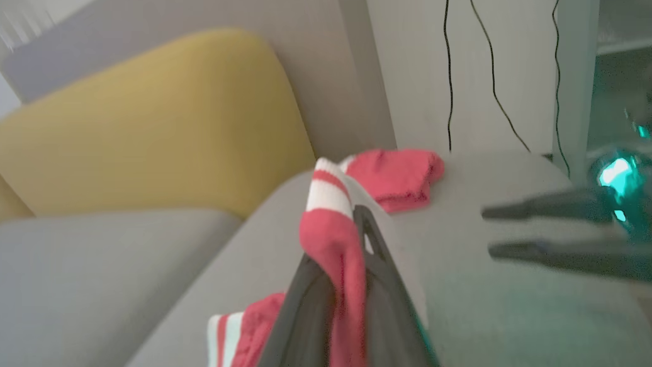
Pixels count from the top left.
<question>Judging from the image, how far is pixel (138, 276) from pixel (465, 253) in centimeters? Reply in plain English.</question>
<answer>In the real scene, pixel (138, 276) and pixel (465, 253) are separated by 51.0 centimeters, point to point.</answer>
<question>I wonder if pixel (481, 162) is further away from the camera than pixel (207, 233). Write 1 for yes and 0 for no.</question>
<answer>0</answer>
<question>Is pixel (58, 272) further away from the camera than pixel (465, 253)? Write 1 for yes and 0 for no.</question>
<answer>1</answer>
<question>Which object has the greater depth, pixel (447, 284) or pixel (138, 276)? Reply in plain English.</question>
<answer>In this photo, of pixel (447, 284) and pixel (138, 276), the more distant one is pixel (138, 276).</answer>
